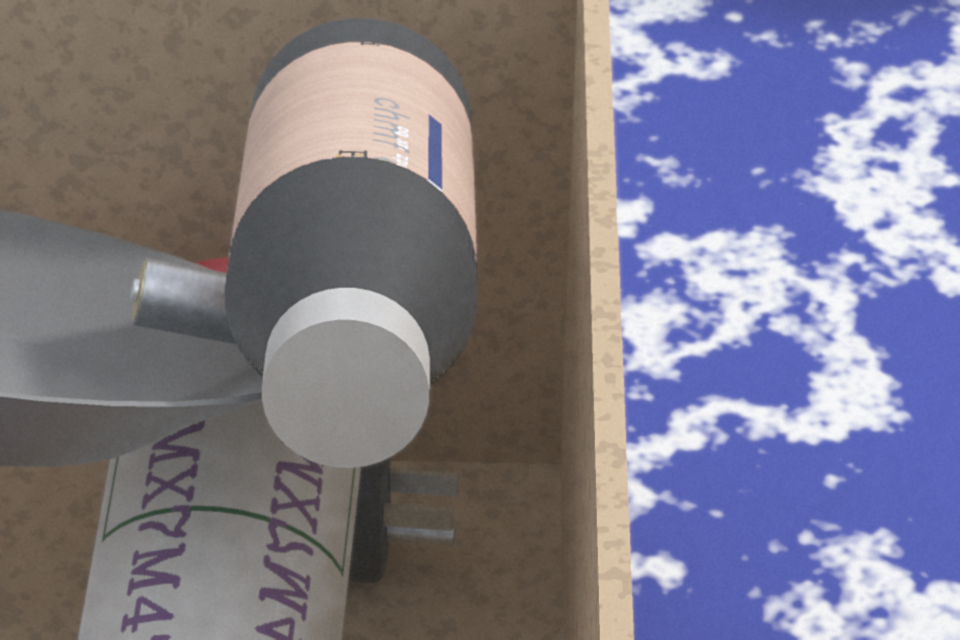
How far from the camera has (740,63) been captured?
0.91m

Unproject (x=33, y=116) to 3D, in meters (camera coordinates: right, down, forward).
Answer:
(-0.106, -0.048, 0.683)

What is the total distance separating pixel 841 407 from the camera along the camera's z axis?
77.1cm

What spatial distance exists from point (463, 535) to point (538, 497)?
24 millimetres

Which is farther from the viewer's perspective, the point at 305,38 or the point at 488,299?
the point at 488,299

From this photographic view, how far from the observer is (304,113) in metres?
0.58

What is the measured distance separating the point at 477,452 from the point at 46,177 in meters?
0.14

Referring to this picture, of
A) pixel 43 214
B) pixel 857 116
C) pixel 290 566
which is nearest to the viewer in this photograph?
pixel 290 566

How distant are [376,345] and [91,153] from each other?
19.8 centimetres

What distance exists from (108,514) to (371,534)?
0.277ft

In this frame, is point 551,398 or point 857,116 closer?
point 551,398

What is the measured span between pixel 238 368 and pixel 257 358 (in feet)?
0.23

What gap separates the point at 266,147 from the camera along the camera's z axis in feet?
1.89

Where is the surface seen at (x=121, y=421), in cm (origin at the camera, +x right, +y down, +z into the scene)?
(-6.7, 1.9, 53.9)

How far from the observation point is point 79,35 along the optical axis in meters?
0.67

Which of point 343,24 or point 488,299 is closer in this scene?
point 343,24

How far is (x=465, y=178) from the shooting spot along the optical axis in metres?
0.58

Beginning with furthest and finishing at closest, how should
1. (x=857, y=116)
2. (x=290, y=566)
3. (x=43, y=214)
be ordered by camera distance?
(x=857, y=116), (x=43, y=214), (x=290, y=566)

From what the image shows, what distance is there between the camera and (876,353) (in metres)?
0.79

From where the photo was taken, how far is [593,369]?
512 millimetres

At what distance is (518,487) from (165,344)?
138mm

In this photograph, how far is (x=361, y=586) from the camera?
710mm

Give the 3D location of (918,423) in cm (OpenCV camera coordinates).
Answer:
(11.7, 2.8, 76.6)
